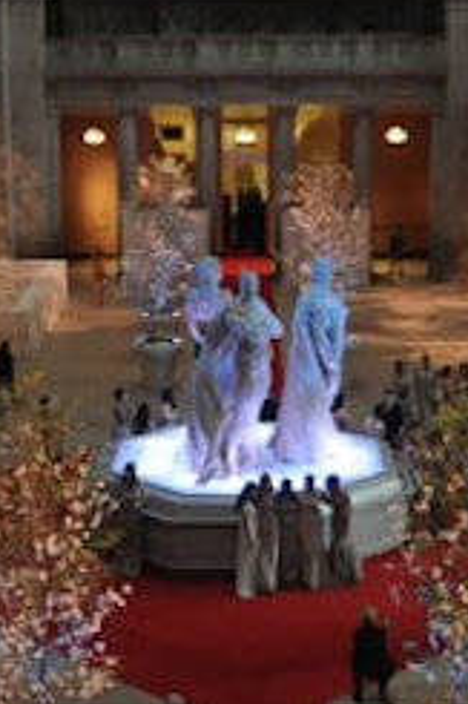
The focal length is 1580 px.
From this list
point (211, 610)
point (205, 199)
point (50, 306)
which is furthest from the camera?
point (205, 199)

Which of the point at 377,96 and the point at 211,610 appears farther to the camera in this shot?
the point at 377,96

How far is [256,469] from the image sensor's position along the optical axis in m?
21.6

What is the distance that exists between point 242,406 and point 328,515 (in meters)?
2.12

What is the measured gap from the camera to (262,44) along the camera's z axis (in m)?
42.7

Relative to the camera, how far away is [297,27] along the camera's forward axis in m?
48.7

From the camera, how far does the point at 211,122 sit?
43462 mm

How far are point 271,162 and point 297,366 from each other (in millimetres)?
23190

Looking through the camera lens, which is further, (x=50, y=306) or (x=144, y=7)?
(x=144, y=7)

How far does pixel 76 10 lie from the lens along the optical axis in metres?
48.8

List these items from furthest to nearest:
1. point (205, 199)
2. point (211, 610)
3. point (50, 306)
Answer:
point (205, 199)
point (50, 306)
point (211, 610)

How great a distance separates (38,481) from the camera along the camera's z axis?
15731 mm

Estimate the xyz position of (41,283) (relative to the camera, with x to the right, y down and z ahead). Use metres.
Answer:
(-4.48, -1.60, 36.76)

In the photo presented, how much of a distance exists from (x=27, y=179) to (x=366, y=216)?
29.8 ft

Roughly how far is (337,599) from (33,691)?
24.9 ft

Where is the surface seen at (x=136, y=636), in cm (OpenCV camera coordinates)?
(-112, 325, 1810)

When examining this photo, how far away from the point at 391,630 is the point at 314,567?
155 centimetres

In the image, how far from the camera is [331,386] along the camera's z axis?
2172cm

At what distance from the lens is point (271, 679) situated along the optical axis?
16.9m

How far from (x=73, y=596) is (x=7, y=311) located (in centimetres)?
2116

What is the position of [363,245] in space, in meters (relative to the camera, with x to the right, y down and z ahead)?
(3.29, -2.71, 40.30)

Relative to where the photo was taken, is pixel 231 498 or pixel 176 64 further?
pixel 176 64

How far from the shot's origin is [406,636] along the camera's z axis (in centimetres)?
1810
